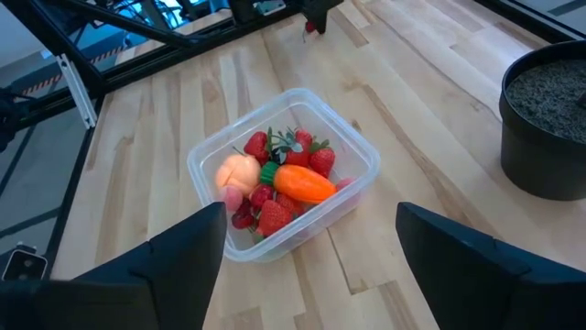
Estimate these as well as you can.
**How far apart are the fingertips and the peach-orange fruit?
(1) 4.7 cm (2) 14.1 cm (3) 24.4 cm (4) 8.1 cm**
(3)

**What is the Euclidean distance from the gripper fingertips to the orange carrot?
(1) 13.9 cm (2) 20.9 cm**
(2)

